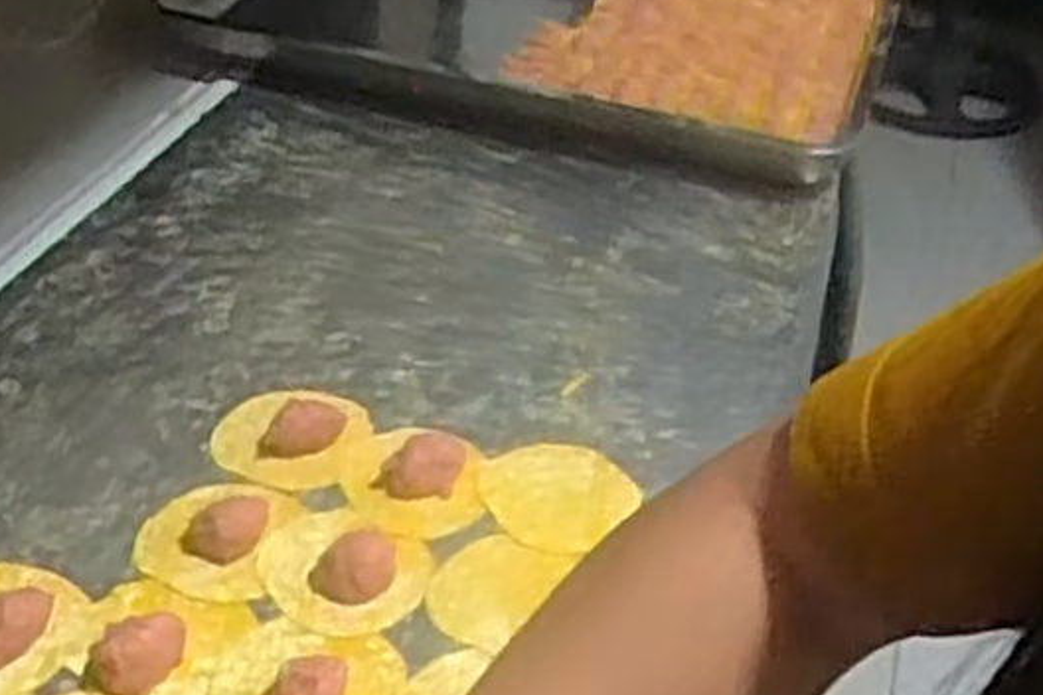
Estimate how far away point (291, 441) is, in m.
0.75
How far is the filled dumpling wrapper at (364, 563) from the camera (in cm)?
67.7
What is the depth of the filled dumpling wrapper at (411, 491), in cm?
73.4
